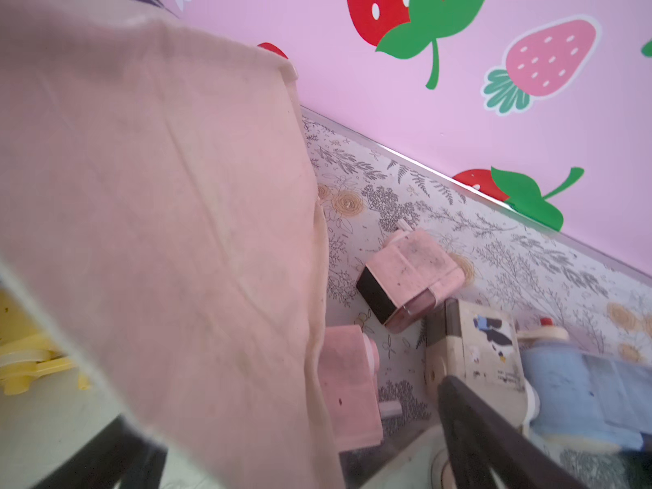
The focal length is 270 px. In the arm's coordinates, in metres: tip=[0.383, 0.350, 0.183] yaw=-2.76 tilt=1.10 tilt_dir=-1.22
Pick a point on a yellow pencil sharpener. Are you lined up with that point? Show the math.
Yellow pencil sharpener: at (16, 352)
Where the gripper would land if lowered straight down: (293, 431)
Gap right in the picture ≈ -0.216 m
Gap up in the picture ≈ 0.042 m
Picture right, in the arm's axes = (cos(yaw), sin(yaw)) = (cos(-2.76), sin(-2.76)) = (-0.928, -0.372)
Picture up, in the arm's axes = (-sin(yaw), cos(yaw)) = (0.372, -0.928)
Move = gap right * picture right + gap up * picture up = -0.216 * (-0.928, -0.372) + 0.042 * (0.372, -0.928) = (0.216, 0.041) m
Goal = tip + move = (0.383, 0.350) + (0.216, 0.041) = (0.599, 0.391) m
Length of the move = sqrt(0.216^2 + 0.041^2) = 0.220 m
Lined up (within 0.02 m)? 0.220 >= 0.02, so no
